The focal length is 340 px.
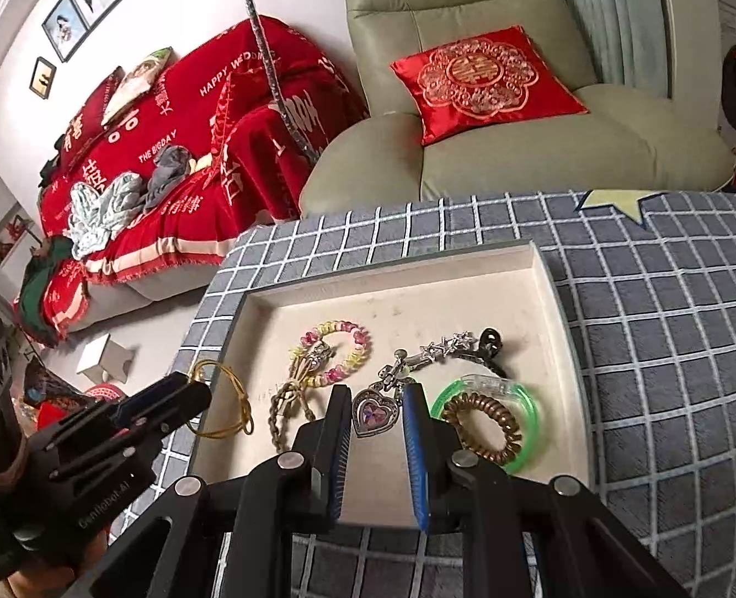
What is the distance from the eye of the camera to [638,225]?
263mm

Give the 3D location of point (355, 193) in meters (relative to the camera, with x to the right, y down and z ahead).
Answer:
(-0.023, -0.192, 0.599)

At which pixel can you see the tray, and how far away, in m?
(543, 287), 0.245 m

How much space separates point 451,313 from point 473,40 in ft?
2.88

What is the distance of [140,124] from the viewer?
1.27 m

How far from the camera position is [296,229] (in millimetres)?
452

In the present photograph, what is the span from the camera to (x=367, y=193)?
591mm

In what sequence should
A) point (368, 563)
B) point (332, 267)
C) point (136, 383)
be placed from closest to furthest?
point (368, 563), point (332, 267), point (136, 383)

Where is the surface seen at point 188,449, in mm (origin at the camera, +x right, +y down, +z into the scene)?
(-183, 151, 285)

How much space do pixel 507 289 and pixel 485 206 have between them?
0.13 metres

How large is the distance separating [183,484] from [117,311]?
73.61 inches

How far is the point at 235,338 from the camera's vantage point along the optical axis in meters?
0.32

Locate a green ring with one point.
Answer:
(526, 403)

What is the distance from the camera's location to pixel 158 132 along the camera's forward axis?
1.29m

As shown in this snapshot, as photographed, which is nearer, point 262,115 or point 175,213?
point 262,115

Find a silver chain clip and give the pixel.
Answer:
(441, 348)

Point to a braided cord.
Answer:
(287, 407)

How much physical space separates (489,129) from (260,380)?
0.67 metres

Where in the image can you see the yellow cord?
(223, 403)

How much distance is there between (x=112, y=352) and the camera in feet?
4.19

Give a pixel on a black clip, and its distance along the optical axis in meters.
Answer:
(490, 339), 0.232 meters

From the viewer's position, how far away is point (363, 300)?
0.32 metres

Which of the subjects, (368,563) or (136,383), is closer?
(368,563)
